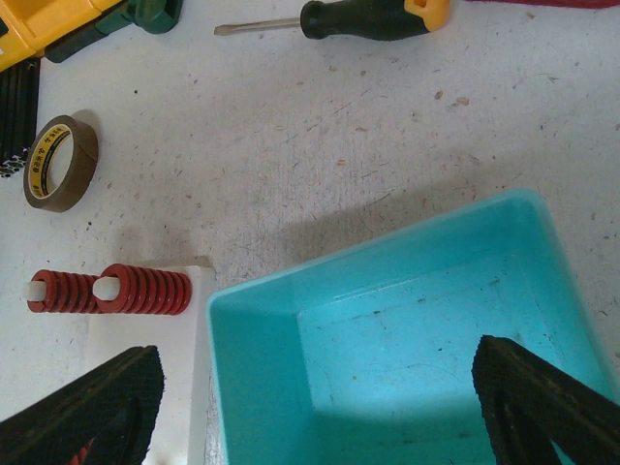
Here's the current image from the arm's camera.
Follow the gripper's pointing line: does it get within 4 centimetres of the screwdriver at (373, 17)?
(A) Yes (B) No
(B) No
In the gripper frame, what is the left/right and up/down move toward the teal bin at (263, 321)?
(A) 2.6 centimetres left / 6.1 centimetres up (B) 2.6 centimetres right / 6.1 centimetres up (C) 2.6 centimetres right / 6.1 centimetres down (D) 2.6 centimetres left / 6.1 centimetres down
(D) 2.6 centimetres left / 6.1 centimetres down
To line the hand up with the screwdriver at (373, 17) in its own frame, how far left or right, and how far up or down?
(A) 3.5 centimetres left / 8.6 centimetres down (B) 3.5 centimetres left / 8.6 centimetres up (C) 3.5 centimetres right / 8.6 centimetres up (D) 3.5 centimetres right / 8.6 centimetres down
(C) 3.5 centimetres right / 8.6 centimetres up
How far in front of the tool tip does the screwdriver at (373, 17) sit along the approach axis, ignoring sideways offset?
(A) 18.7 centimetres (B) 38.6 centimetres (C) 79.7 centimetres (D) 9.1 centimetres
(A) 18.7 centimetres
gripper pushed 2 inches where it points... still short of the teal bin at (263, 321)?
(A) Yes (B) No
(A) Yes
